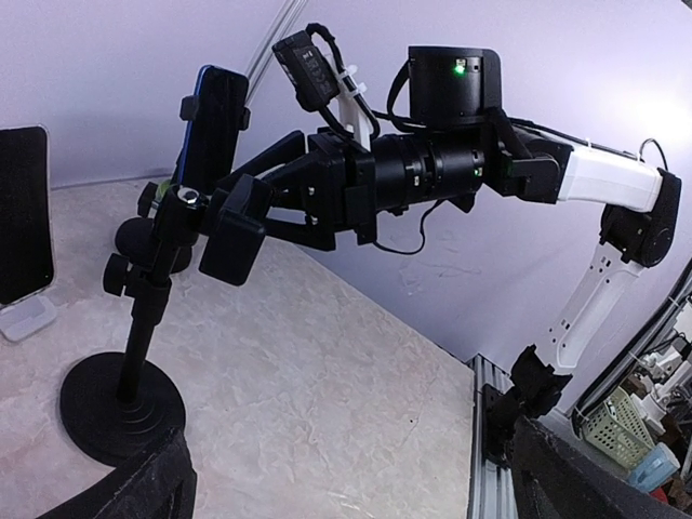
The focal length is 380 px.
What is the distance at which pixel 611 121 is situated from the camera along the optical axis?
1.885 ft

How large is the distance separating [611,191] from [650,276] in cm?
46.7

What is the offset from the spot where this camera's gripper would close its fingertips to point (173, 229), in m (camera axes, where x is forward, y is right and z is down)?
(0.101, -0.097, -0.067)

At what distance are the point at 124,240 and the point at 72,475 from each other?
12.51 inches

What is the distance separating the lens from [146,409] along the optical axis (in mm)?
270

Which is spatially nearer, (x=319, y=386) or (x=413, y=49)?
(x=413, y=49)

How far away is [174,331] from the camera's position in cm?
38.6

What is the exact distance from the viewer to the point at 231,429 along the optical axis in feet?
1.06

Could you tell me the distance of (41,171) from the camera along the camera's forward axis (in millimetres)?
249

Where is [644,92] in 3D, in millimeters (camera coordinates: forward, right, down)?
(533, 580, -326)

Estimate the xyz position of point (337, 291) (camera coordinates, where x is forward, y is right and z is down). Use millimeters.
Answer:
(678, -16, 55)

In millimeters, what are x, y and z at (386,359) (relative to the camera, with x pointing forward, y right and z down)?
(572, 61, 152)

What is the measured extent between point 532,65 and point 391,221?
421mm

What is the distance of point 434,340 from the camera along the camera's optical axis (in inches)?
31.28

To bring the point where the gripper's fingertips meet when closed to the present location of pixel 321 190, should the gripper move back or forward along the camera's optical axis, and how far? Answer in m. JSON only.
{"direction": "forward", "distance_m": 0.146}

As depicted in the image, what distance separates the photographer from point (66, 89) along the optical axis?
39.1cm

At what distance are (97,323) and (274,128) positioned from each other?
0.59m

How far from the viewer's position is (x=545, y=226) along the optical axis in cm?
66.9

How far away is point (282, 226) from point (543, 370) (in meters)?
0.44

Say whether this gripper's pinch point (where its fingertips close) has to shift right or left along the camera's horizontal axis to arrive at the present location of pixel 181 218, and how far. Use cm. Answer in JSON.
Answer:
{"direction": "left", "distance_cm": 9.1}

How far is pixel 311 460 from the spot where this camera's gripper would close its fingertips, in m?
0.29

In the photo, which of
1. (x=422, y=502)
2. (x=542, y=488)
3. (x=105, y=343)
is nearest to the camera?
(x=542, y=488)

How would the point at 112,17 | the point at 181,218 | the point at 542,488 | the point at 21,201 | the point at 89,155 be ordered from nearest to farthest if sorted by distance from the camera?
1. the point at 542,488
2. the point at 181,218
3. the point at 21,201
4. the point at 112,17
5. the point at 89,155

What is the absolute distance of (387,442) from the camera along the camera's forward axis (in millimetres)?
417

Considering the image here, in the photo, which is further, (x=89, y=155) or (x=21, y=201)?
(x=89, y=155)

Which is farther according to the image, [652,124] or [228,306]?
[652,124]

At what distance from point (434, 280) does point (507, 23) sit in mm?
541
